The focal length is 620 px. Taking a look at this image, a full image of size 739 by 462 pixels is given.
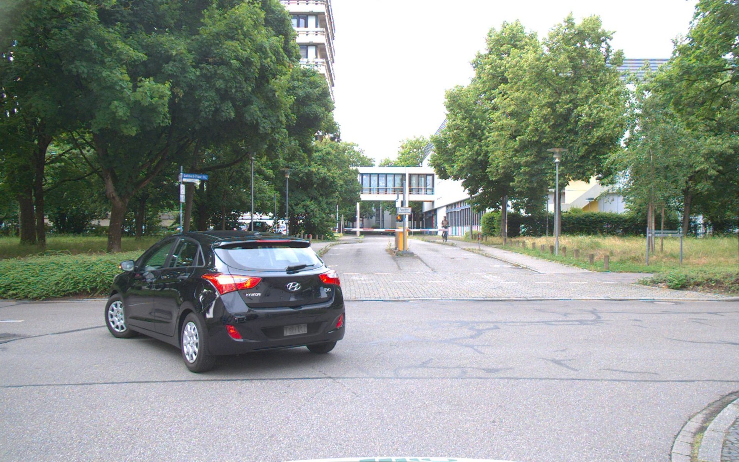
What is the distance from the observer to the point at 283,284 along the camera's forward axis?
6.36 m

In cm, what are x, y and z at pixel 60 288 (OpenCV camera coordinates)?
(-705, 130, 1391)

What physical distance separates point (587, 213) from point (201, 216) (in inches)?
1145

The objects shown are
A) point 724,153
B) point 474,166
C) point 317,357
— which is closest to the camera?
point 317,357

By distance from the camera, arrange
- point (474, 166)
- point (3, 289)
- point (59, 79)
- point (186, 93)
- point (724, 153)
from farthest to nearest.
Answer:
point (474, 166) > point (724, 153) > point (59, 79) > point (186, 93) > point (3, 289)

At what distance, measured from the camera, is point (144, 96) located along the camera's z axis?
16924mm

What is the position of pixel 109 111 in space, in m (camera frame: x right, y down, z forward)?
(-7.55, -3.14, 17.62)

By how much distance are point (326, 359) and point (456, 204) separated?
6930cm

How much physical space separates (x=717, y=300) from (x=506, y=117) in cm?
2698

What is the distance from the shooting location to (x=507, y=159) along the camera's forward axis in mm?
34460

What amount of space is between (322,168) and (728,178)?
92.6 ft

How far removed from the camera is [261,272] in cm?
644

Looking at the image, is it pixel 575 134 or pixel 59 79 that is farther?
pixel 575 134

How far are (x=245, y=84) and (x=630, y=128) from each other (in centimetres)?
1532

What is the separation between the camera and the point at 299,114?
92.6 ft

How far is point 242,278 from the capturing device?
21.0 ft

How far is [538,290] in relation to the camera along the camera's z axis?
15655mm

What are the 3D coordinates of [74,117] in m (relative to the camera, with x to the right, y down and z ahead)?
(-9.86, -3.42, 20.38)

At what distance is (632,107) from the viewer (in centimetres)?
2331

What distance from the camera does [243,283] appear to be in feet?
20.8

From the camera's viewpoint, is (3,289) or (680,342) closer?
(680,342)

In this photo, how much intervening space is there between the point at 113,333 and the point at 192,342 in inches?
122

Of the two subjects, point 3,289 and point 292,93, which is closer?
point 3,289
